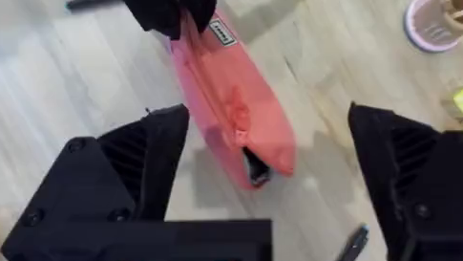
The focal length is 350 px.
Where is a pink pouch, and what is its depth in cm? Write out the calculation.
Position in the image: (231, 100)
Opposite edges: (184, 15), (269, 172)
Apparent span = √((269 − 184)² + (172 − 15)²) = 179 px
True span ≈ 18.4 cm
Depth = focal length × true span ÷ apparent span = 350 × 18.4 ÷ 179 = 36.0 cm
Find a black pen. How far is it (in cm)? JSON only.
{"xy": [359, 239], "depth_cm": 41.9}
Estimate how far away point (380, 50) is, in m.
0.458
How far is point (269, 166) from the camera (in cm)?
36.8
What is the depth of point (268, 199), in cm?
42.2
